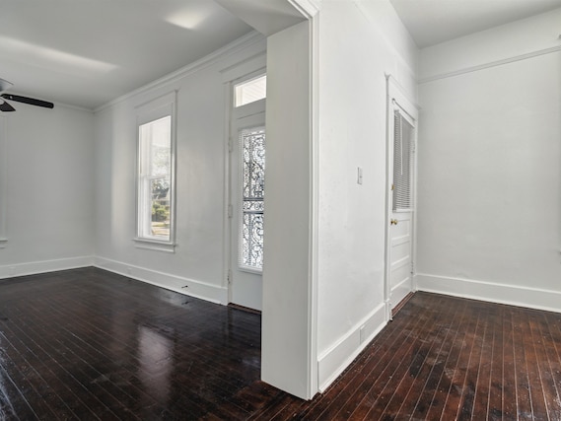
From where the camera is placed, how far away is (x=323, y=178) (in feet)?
6.22

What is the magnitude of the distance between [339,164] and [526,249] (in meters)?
2.75

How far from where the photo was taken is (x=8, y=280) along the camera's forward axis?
180 inches

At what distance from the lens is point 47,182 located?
520 cm

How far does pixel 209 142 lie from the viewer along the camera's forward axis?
3.67 metres

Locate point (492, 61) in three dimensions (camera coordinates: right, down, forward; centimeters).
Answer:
(248, -174, 353)

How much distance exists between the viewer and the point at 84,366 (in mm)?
2132

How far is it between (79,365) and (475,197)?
14.1ft

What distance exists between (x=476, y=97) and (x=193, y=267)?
13.4 feet

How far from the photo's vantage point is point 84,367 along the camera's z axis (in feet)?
6.96

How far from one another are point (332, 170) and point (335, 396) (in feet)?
4.62

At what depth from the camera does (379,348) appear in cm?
242

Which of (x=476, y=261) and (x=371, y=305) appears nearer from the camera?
(x=371, y=305)

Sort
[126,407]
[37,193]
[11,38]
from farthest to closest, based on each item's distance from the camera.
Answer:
[37,193] > [11,38] > [126,407]

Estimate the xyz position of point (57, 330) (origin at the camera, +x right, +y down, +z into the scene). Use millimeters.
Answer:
(-2077, 1120, 2739)

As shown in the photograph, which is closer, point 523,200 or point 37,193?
point 523,200

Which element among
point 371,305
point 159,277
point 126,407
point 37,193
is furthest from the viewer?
point 37,193

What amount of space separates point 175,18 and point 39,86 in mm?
3113

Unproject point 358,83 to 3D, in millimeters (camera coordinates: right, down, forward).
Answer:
(627, -1027, 2412)

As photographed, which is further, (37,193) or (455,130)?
(37,193)

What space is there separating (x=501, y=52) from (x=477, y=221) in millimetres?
1967

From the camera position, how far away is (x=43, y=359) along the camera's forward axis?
2224mm

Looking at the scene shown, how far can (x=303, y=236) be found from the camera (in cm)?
176
